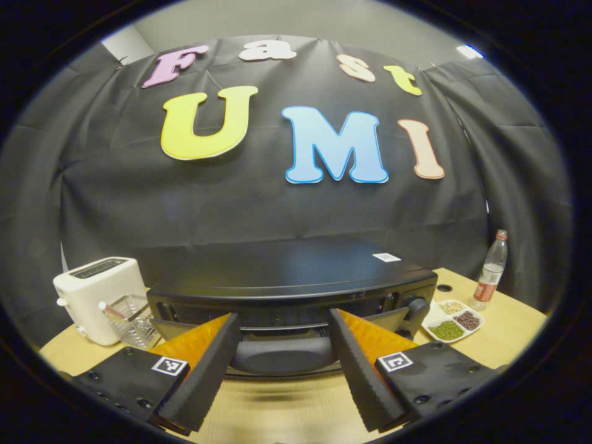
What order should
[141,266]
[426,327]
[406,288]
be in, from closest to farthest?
[406,288] < [426,327] < [141,266]

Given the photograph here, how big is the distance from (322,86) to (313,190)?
491 millimetres

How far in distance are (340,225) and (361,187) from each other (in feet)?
0.520

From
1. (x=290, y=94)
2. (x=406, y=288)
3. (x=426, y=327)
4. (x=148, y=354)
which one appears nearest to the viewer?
(x=148, y=354)

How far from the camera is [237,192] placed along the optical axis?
557mm

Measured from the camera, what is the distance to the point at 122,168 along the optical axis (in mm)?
456

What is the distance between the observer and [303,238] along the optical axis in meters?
0.596

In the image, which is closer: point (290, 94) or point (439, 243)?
point (290, 94)

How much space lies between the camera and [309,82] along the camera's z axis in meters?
0.584

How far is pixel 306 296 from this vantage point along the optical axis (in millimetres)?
175

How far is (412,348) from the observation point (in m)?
0.067

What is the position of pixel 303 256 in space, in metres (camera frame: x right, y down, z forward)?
(0.013, 0.062, 0.306)

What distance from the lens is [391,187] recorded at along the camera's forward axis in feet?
2.085

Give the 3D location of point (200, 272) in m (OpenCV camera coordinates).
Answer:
(-0.125, 0.076, 0.230)

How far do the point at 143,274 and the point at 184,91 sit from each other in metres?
0.787

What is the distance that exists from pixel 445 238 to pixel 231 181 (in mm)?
859

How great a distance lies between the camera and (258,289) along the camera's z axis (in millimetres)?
188

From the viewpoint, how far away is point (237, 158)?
549mm

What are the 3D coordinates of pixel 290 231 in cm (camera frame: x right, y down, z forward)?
(-1.5, 3.2, 59.1)

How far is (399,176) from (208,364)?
76.9 cm

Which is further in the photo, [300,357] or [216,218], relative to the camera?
[216,218]

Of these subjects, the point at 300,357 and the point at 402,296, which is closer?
the point at 300,357

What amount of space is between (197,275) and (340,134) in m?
0.638
